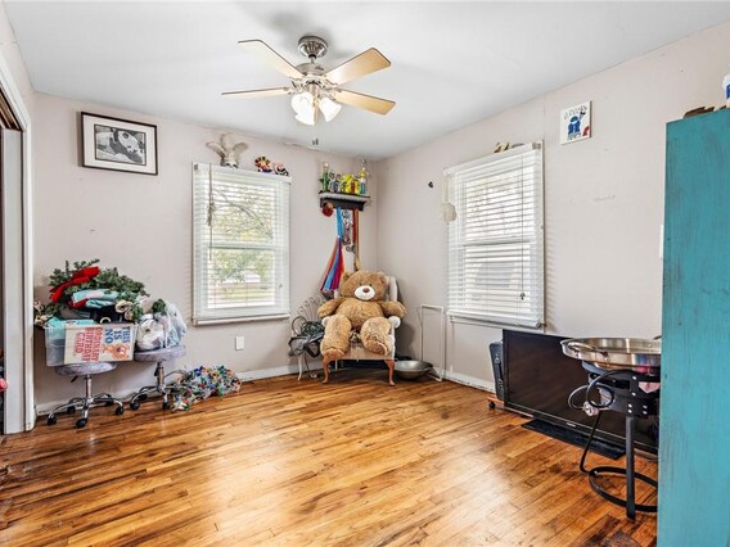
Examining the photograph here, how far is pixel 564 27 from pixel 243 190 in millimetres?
2938

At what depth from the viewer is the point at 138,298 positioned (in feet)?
9.51

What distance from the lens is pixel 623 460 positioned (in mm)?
2233

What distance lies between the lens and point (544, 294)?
3.06 metres

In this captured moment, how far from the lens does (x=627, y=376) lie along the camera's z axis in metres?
1.69

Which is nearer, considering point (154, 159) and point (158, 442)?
point (158, 442)

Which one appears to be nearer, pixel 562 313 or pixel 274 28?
pixel 274 28

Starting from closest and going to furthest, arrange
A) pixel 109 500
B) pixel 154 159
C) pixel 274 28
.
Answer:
pixel 109 500 → pixel 274 28 → pixel 154 159

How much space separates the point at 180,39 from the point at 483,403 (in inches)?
132

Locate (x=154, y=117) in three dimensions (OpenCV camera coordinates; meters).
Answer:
(-1.87, -1.39, 3.38)

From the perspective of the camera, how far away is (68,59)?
2.46 metres

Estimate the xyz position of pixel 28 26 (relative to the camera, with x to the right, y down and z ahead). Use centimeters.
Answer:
(-189, -139, 213)

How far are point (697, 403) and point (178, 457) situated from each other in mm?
2462

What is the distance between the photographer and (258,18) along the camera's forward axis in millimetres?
2080

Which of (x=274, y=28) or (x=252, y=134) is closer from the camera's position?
(x=274, y=28)

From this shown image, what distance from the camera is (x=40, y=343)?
2894 mm

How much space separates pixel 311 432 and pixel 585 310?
2127 millimetres

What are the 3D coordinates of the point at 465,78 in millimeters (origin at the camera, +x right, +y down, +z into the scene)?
(724, -1401, 2773)

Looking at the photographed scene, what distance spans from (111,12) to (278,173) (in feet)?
6.83

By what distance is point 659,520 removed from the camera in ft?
4.32

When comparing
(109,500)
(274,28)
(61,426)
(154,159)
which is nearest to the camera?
(109,500)

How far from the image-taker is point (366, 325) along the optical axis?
377cm

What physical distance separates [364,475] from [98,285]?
7.74 feet
